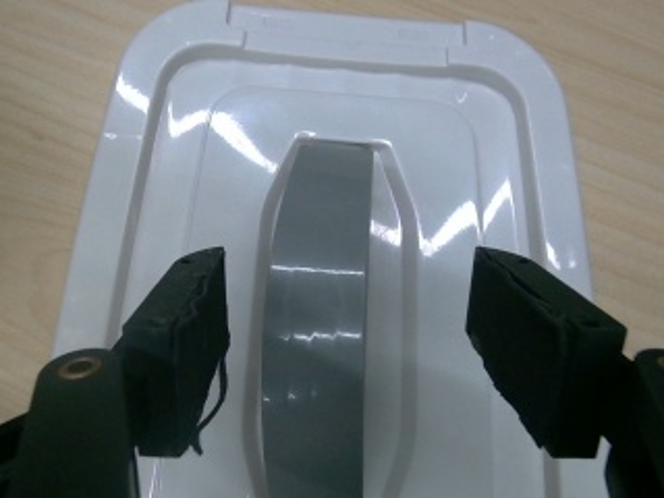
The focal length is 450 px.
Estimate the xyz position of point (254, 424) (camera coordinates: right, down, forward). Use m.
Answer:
(-0.025, 0.056, 0.142)

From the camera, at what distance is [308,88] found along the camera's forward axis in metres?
0.174

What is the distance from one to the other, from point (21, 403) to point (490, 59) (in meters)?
0.206

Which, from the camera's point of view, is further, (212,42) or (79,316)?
(212,42)

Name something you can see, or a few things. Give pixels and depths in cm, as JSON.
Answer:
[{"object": "grey handle", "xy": [320, 281], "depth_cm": 11.0}]

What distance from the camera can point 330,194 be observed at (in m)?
0.126

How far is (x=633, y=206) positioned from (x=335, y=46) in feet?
0.427

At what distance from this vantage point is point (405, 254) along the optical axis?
0.536 feet

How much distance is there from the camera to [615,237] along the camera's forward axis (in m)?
0.174

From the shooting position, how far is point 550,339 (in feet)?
0.240

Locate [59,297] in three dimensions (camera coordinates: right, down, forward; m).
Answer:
(-0.093, 0.017, 0.148)

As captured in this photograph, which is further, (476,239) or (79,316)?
(476,239)

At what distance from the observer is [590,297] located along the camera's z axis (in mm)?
158

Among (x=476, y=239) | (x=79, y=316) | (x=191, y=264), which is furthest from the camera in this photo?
(x=476, y=239)

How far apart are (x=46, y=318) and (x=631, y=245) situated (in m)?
0.210

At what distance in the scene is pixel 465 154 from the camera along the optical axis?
0.175 meters

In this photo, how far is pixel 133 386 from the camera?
6.7 centimetres

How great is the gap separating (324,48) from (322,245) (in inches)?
3.83
